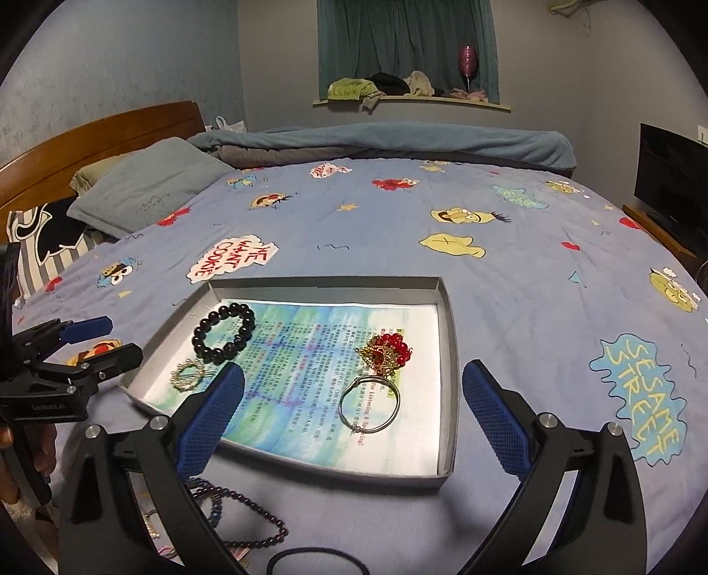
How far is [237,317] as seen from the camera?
31.1 centimetres

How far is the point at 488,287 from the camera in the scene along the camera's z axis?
11.55 inches

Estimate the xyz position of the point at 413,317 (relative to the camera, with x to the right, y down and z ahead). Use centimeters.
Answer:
(6.3, 2.7, 26.6)

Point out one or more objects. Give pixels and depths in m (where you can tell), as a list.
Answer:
- shallow grey tray (449, 354): 0.198 m
- silver bangle (370, 405)
- black bead bracelet (224, 330)
- black hair tie (317, 562)
- red bead ornament (390, 350): 0.231 m
- round pearl hair clip (188, 375): 0.235 m

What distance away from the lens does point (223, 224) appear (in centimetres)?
58.7

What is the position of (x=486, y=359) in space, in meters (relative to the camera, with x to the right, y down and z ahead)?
(0.119, 0.061, 0.212)

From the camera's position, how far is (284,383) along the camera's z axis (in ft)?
0.729

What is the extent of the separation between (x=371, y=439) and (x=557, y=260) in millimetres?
369

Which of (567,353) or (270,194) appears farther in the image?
(270,194)

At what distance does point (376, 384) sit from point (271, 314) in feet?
0.506

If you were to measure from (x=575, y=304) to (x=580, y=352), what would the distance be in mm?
82

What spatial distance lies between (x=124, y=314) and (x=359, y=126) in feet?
3.576

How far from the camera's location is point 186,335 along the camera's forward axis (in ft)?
0.936

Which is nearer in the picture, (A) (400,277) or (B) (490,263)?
(A) (400,277)

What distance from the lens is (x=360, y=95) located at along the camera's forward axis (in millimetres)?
1736

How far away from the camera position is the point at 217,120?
159.4cm

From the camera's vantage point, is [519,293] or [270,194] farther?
[270,194]

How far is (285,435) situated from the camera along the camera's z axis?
0.590 feet
